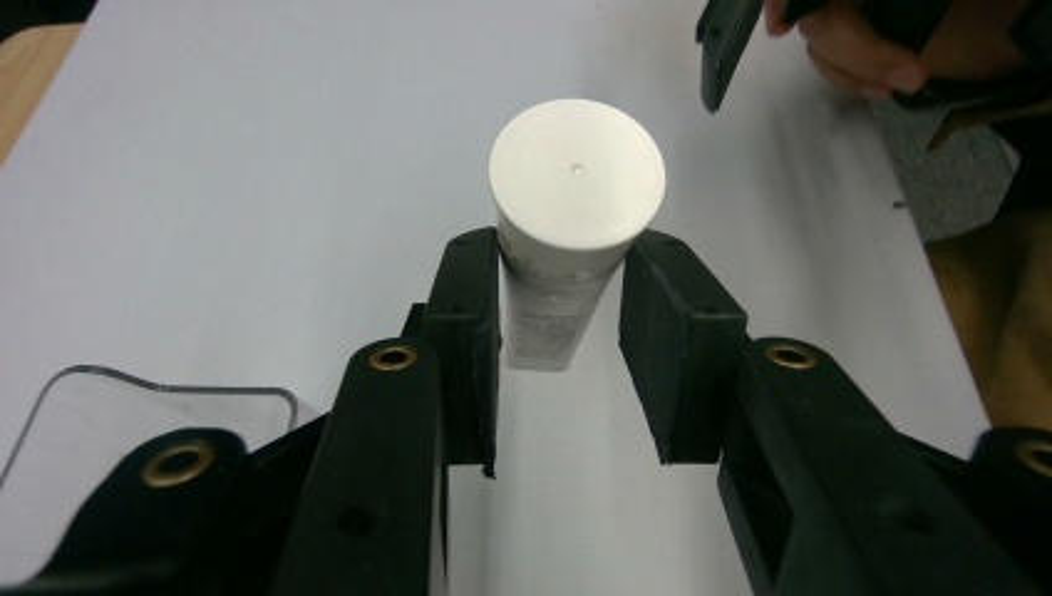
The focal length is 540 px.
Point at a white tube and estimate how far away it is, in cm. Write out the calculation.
Position in the image: (564, 234)
Edges: (500, 241), (646, 227)
Size in the image = √((646 - 500)² + (241 - 227)²) = 147 px
Physical size ≈ 2.5 cm
Depth = focal length × physical size / size in the image = 540 × 2.5 / 147 = 9.2 cm
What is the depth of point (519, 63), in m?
0.314
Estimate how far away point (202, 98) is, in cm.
33.3
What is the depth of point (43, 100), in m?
0.350
